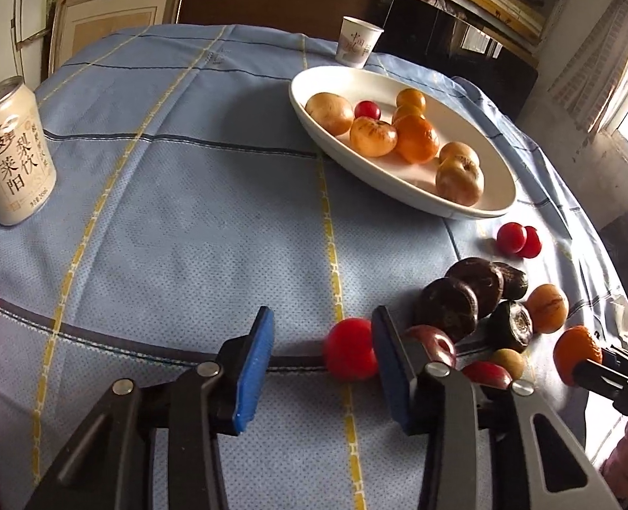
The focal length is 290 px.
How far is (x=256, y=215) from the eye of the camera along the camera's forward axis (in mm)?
182

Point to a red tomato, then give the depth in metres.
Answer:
(350,347), 0.122 metres

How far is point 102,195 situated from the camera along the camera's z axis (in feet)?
0.52

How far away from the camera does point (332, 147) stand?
19.2 centimetres

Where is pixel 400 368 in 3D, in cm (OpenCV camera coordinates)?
(2.6, 3.5, 8.1)

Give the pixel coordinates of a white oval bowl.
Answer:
(492,210)

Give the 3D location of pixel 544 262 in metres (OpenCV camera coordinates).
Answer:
(0.256, 0.011, 0.250)

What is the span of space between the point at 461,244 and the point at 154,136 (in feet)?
0.89

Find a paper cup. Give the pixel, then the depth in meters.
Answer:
(357, 42), 0.377 meters

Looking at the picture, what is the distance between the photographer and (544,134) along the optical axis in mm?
1146

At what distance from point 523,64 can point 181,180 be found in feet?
5.65

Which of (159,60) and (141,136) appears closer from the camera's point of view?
(141,136)

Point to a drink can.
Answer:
[6, 153]

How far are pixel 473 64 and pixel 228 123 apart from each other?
141.7cm

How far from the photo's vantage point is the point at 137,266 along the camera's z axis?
141 mm

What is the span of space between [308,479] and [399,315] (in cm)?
10.7

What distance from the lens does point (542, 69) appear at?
1.00 meters

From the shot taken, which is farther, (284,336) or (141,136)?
(141,136)

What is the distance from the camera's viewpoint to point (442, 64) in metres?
1.04

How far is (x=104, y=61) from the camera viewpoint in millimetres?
259
